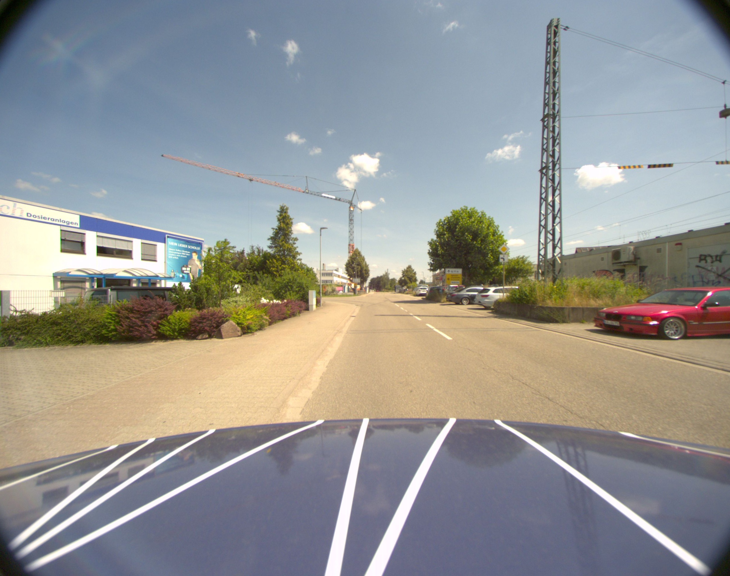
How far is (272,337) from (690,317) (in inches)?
455

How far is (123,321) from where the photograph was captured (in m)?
7.66

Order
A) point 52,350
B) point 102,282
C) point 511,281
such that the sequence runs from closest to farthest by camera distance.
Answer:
point 52,350, point 102,282, point 511,281

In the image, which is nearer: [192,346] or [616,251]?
[192,346]

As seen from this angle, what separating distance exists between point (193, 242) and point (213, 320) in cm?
1816

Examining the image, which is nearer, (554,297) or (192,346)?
(192,346)

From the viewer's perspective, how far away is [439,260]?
24686 mm

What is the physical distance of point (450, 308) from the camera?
18833 mm

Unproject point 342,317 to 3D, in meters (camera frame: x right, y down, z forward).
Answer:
(-1.32, 1.47, 13.91)

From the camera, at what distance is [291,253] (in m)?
23.0

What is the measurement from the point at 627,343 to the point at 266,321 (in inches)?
428

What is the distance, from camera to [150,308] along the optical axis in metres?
7.86

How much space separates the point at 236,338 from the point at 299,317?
19.0 ft

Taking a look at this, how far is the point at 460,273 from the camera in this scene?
2350cm

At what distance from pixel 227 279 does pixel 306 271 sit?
39.4 ft

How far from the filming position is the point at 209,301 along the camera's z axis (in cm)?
1297

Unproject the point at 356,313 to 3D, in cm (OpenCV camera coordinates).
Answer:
(-64, 148, 1692)

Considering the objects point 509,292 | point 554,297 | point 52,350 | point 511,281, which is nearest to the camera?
point 52,350

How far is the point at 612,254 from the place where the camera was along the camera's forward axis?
13793 mm

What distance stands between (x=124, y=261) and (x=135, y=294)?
8.17 metres

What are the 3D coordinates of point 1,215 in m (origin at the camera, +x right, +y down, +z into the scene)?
(-17.88, -3.70, 12.57)

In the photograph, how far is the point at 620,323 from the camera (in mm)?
7085

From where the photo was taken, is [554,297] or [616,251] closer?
[554,297]
